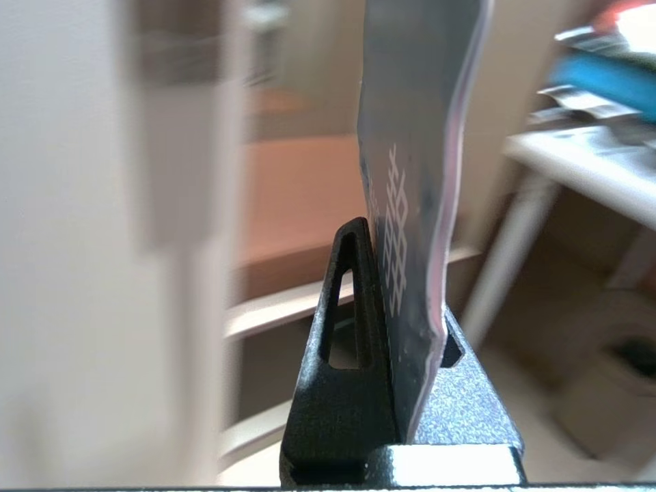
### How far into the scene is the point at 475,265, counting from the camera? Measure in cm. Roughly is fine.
Somewhere near 105 centimetres.

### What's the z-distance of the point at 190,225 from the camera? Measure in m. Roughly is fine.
Depth: 0.44 metres.

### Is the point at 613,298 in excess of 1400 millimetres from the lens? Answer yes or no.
Yes.

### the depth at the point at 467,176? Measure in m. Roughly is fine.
Estimated at 0.99 metres.

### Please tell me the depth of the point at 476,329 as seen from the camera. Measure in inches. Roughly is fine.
Depth: 43 inches.

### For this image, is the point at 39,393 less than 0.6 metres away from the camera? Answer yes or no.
Yes.

